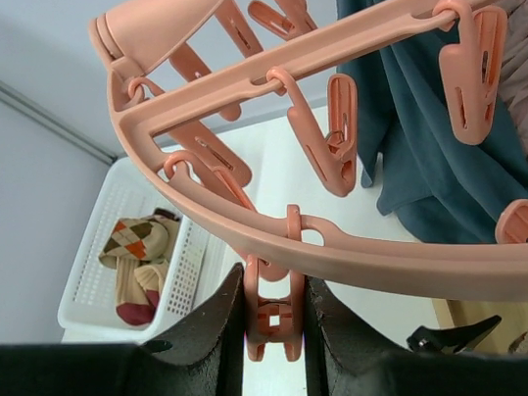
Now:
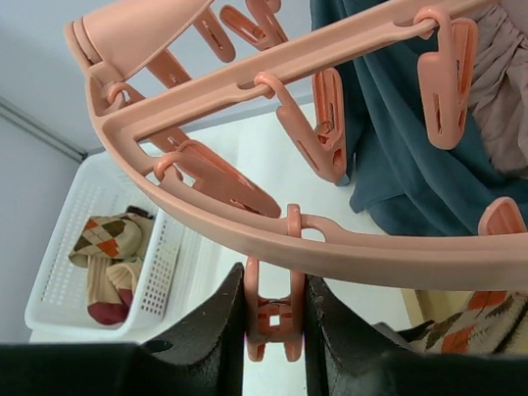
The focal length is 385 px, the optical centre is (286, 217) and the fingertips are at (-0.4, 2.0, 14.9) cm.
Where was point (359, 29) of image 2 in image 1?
[375, 22]
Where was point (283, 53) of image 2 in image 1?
[297, 47]
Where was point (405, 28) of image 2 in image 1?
[423, 20]
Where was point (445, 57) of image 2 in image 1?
[467, 49]
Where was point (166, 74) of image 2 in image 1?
[189, 70]
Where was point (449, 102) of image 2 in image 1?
[473, 96]
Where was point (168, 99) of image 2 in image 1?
[184, 94]
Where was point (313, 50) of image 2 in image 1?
[328, 44]
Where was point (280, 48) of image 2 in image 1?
[295, 42]
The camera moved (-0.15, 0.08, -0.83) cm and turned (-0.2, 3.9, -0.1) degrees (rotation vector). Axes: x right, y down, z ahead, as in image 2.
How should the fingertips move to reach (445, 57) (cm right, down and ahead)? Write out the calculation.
In image 1: (467, 49)
Lens distortion: small
With the camera's turn undone = (467, 49) rotated by (0.2, -3.9, 0.1) degrees = (436, 53)
Shift in x = 436 - 445 = -9 px, too small to triangulate
Depth ≈ 14.0 cm
Right of the camera = (x - centre x) × depth / focal length = (445 - 286) × 14.0 / 385 = 5.8 cm
Down from the camera = (y - centre y) × depth / focal length = (57 - 217) × 14.0 / 385 = -5.8 cm
From the fingertips = (right, down, depth) - fingertips = (5.8, -5.8, 14.0) - (-0.4, 2.0, 14.9) = (6.2, -7.8, -0.9) cm
If I closed now, would that point be between the fingertips? no
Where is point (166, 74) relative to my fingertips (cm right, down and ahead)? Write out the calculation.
In image 1: (189, 70)
Lens distortion: small
With the camera's turn undone = (189, 70) rotated by (0.2, -3.9, 0.1) degrees = (161, 65)
Shift in y = 65 - 74 = -9 px, too small to triangulate
Depth ≈ 18.7 cm
Right of the camera = (x - centre x) × depth / focal length = (166 - 286) × 18.7 / 385 = -5.8 cm
Down from the camera = (y - centre y) × depth / focal length = (74 - 217) × 18.7 / 385 = -6.9 cm
From the fingertips = (right, down, depth) - fingertips = (-5.8, -6.9, 18.7) - (-0.4, 2.0, 14.9) = (-5.4, -8.9, 3.8) cm
If I closed now, would that point be between the fingertips? no
